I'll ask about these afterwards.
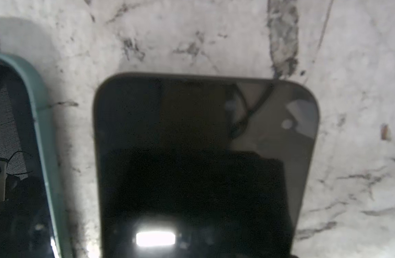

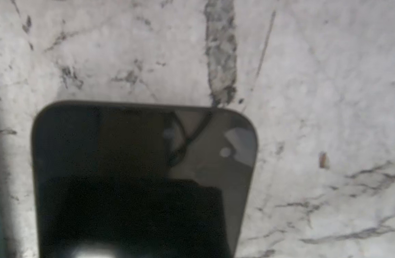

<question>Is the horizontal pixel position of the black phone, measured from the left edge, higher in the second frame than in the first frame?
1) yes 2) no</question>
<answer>2) no</answer>
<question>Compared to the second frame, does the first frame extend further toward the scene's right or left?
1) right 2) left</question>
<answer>2) left</answer>
